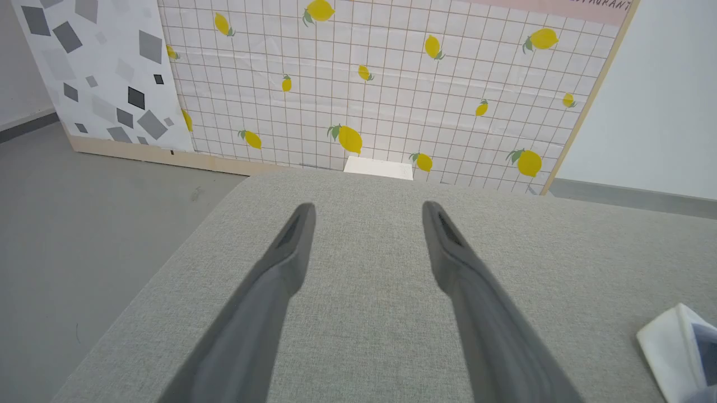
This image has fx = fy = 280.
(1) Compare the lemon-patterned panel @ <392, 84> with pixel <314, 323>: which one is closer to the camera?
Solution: pixel <314, 323>
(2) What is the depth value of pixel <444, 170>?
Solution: approx. 91.0 cm
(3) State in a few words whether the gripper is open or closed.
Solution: Open
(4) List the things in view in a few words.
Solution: gripper fingers, grey surface, patterned backdrop, white object at right, floor, wall
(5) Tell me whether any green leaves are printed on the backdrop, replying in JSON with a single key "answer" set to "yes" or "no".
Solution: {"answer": "yes"}
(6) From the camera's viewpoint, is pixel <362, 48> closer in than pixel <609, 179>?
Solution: yes
